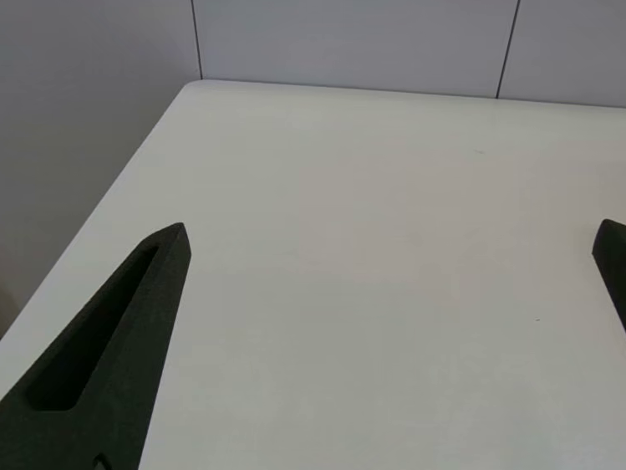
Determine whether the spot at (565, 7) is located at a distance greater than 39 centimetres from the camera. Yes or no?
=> Yes
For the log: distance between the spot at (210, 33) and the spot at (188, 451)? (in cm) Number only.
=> 51.3
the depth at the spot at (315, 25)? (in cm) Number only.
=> 65.4
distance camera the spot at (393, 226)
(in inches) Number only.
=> 18.9
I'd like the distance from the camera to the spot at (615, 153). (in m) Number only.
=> 0.604
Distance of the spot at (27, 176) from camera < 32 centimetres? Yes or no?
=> No
